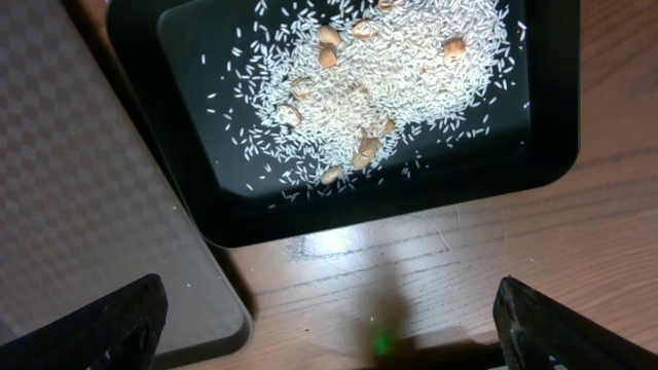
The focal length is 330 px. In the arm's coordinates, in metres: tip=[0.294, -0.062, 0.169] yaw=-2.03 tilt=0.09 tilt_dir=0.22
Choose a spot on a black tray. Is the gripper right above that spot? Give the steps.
Black tray: at (162, 32)
Spot straight below the gripper: (340, 148)
Gap right in the image: about -0.129 m
Gap up in the image: about 0.083 m
Image right, in the arm's axes = (cos(yaw), sin(yaw)) = (cos(-2.03), sin(-2.03)) = (-0.443, -0.896)
Image up, in the arm's axes = (-sin(yaw), cos(yaw)) = (0.896, -0.443)
Move = gap right * image right + gap up * image up = -0.129 * (-0.443, -0.896) + 0.083 * (0.896, -0.443) = (0.132, 0.079) m
New position = tip + move = (0.294, -0.062) + (0.132, 0.079) = (0.426, 0.017) m
Distance to move = sqrt(0.132^2 + 0.079^2) = 0.154 m
Lined up (within 0.02 m)? 0.154 >= 0.02, so no
